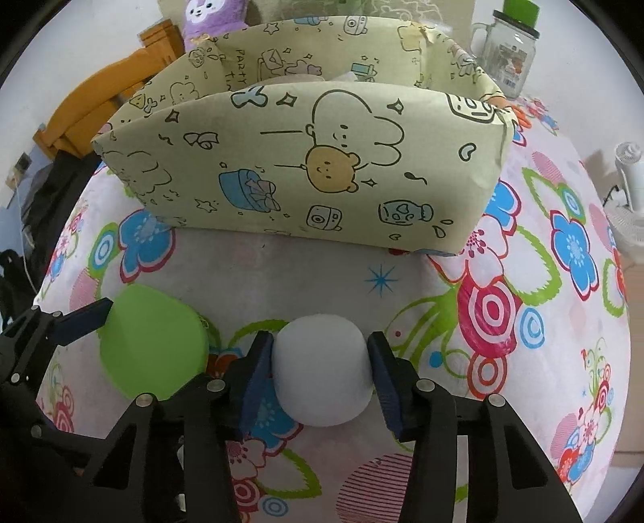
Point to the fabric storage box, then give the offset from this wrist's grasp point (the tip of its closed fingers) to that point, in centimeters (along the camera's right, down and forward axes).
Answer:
[305, 169], offset (-0.6, -7.5, -4.4)

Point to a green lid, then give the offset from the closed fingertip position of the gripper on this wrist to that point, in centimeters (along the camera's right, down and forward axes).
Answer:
(154, 345), offset (-9.4, 0.3, -1.7)

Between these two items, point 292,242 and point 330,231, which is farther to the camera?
point 292,242

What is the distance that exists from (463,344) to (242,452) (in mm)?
139

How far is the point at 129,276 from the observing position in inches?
6.10

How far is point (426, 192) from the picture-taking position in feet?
0.27

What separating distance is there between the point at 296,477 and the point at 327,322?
0.09 meters

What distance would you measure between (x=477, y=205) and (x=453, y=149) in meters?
0.03

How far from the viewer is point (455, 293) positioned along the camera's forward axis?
0.426 ft

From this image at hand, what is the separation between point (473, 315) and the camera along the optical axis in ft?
0.41

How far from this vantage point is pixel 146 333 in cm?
11.5

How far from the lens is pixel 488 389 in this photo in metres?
0.11

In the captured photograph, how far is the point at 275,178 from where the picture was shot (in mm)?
93

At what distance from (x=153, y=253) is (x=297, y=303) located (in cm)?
12.2

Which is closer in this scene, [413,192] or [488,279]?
[413,192]

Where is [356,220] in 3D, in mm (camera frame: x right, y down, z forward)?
(17, -25, 111)

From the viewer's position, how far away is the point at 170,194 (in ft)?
0.38

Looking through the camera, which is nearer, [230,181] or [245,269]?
[230,181]

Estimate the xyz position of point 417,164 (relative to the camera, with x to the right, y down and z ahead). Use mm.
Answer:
(32, -37, 72)
